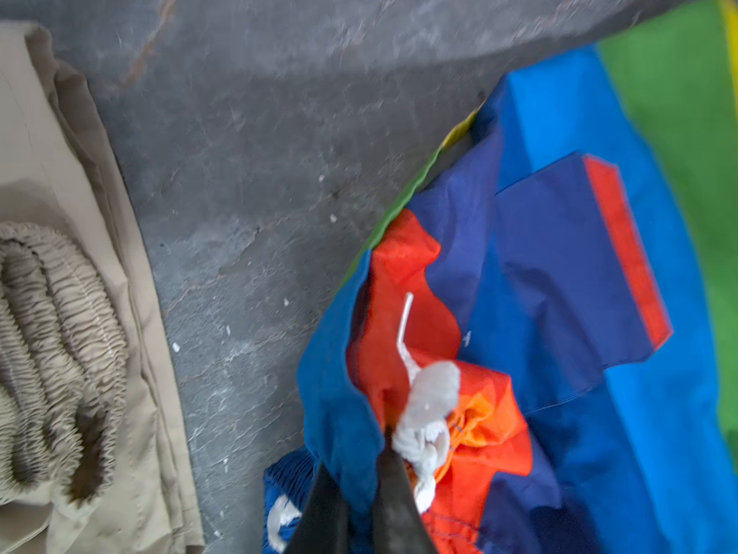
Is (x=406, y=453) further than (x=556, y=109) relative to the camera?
No

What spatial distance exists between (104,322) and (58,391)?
0.04 meters

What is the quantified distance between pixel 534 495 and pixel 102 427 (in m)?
0.25

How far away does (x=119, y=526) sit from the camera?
187 mm

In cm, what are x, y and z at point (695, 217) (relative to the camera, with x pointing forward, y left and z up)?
(17.4, -18.0, 3.1)

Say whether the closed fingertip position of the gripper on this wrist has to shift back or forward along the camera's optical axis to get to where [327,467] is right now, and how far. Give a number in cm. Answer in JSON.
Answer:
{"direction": "back", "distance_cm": 2.1}

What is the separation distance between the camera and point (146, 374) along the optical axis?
0.620 feet

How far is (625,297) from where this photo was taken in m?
0.17

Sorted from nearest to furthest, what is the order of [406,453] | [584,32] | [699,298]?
[406,453]
[699,298]
[584,32]

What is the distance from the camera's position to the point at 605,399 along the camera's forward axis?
0.17 metres

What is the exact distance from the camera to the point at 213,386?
0.20 metres

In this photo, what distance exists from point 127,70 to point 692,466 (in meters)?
0.38

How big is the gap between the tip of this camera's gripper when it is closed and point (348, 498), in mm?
28

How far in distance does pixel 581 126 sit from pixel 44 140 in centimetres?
29.5

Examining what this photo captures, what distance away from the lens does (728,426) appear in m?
0.17

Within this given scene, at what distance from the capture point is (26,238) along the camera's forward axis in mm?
153

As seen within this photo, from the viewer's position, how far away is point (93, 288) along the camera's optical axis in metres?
0.17

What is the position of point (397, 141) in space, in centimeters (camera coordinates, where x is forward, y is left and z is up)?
(19.3, -1.8, 8.0)

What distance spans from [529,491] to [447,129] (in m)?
0.21

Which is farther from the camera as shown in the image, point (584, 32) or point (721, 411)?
point (584, 32)

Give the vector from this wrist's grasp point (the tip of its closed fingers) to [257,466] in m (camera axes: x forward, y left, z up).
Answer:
(0.107, 0.069, -0.067)

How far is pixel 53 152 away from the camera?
0.15 meters

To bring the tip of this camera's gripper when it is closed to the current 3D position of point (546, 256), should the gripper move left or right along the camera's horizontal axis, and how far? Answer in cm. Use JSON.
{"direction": "right", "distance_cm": 10.4}

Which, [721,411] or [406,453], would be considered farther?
[721,411]

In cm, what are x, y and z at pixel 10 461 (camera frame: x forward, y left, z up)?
(15.7, 18.3, -8.8)

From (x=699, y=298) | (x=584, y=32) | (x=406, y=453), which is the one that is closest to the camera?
(x=406, y=453)

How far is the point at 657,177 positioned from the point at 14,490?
36.6cm
